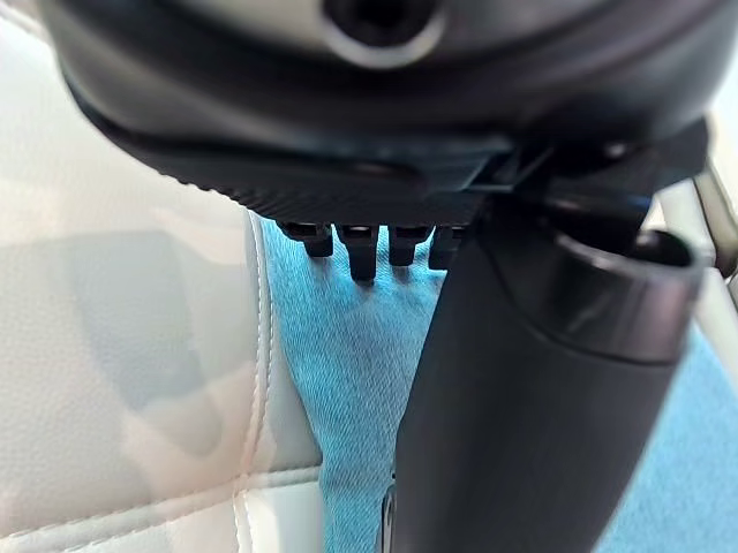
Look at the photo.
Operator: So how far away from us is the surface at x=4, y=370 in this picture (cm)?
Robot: Approx. 9.9 cm.
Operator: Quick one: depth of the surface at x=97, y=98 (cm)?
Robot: Approx. 4.7 cm.
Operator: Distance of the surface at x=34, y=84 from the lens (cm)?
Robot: Approx. 11.6 cm.
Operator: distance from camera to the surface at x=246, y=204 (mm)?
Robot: Approx. 81 mm.
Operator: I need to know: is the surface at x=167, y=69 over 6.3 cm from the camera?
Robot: No.
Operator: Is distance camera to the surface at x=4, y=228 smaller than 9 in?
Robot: Yes.
